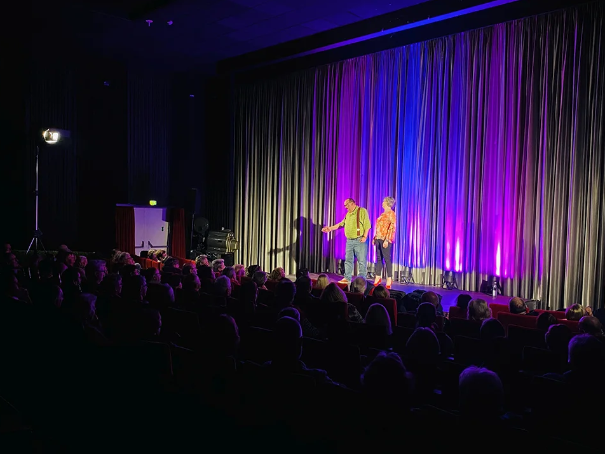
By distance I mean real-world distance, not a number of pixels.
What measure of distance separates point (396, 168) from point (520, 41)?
11.2ft

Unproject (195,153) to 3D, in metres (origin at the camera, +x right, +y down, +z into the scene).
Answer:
(-3.01, -2.06, 15.63)

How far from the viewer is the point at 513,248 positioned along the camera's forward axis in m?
9.54

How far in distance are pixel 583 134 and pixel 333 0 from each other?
4.80 metres

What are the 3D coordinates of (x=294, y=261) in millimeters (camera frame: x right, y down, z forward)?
(-198, 876, 13840)

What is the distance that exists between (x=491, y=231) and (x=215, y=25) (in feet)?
22.5

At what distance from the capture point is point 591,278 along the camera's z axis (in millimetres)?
8306

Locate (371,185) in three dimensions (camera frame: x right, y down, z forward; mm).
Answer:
(1535, -910, 12181)

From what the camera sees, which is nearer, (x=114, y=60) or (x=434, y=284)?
(x=434, y=284)

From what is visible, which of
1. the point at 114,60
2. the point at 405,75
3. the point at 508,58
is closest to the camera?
the point at 508,58

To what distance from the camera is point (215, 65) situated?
48.4 feet

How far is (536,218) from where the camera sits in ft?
30.4

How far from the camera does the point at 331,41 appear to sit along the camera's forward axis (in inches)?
462

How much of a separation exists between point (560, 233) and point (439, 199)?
8.78 feet

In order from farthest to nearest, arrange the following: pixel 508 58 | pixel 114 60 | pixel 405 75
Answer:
pixel 114 60 → pixel 405 75 → pixel 508 58

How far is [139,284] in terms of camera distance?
6176 mm

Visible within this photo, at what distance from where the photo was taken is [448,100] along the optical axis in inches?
426

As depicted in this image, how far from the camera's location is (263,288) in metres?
6.62

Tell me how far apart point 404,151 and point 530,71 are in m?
2.98

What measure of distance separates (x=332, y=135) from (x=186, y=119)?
186 inches

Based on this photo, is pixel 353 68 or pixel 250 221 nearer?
pixel 353 68

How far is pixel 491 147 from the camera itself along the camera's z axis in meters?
10.0
